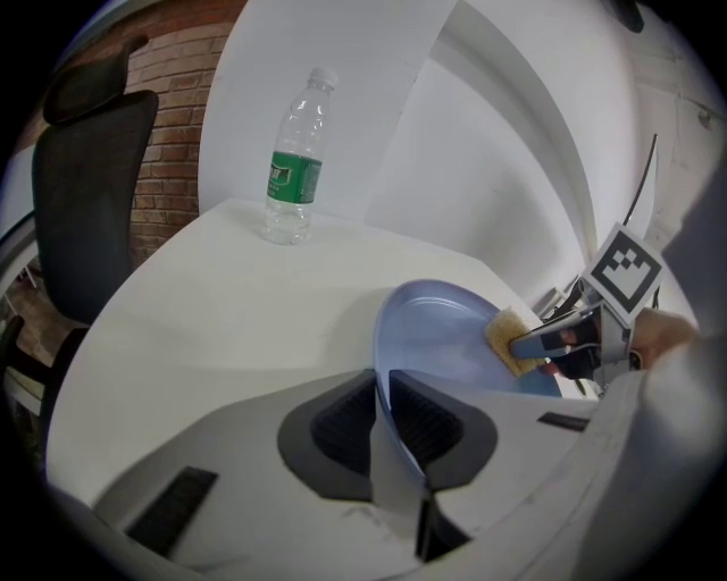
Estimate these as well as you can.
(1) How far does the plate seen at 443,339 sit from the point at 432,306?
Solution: ~0.047 metres
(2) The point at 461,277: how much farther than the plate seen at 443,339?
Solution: ~0.192 metres
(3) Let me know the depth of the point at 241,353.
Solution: ~0.106 metres
